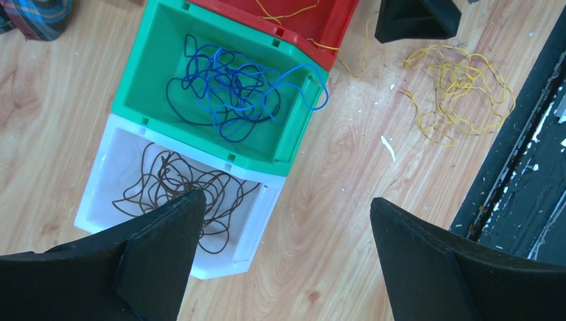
The white bin near 126,137 would vanish from the frame earliest under a pan in which direction, right or left? right
After a horizontal flip of this frame, like a selfie preview, where would the plaid cloth near 38,17 appear: right or left? right
To grab the white scrap near 384,140, should the gripper head right or left in the camera's view? right
